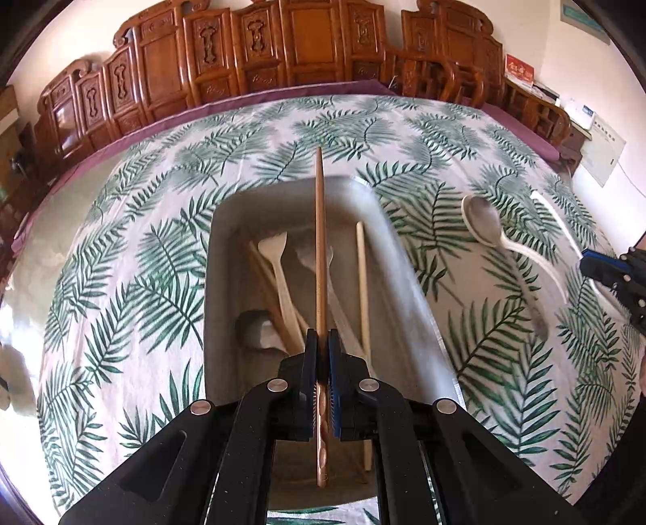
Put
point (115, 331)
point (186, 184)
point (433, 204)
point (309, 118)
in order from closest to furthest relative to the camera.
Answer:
point (115, 331)
point (433, 204)
point (186, 184)
point (309, 118)

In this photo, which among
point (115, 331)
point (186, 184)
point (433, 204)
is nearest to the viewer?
point (115, 331)

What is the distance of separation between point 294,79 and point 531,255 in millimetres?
1138

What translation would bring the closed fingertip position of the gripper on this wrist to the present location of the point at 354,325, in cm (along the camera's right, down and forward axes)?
(2.3, 0.1, 4.4)

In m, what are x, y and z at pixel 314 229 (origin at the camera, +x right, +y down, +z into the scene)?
(-0.007, -0.040, 0.221)

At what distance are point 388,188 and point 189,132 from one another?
412mm

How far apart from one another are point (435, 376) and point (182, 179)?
1.202ft

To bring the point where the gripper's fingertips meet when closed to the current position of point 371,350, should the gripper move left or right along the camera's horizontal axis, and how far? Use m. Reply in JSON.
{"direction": "right", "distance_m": 0.034}

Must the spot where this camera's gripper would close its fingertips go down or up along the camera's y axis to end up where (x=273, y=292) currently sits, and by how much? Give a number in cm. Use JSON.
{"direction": "up", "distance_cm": 2.1}

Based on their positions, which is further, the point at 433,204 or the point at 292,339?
the point at 433,204

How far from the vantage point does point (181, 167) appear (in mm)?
308

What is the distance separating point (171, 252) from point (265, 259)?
10.8cm

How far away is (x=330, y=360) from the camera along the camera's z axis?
94mm

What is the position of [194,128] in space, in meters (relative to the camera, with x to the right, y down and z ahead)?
(-0.265, -0.303, 0.398)

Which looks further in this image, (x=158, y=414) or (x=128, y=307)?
(x=128, y=307)

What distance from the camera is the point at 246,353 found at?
161 millimetres

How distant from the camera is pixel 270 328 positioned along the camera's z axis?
0.17m

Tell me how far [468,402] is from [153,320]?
261 millimetres

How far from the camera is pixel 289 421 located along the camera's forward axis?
2.61 inches

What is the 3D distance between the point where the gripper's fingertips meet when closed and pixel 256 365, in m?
0.06

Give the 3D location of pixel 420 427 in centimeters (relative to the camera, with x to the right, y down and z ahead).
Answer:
(3.1, 4.8, 6.3)

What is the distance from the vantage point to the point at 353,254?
206 millimetres

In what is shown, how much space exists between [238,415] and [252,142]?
37.4 centimetres

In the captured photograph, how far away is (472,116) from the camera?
448 mm

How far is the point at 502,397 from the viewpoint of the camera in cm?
13.7

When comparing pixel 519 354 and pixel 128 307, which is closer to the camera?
pixel 519 354

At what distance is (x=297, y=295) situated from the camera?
188mm
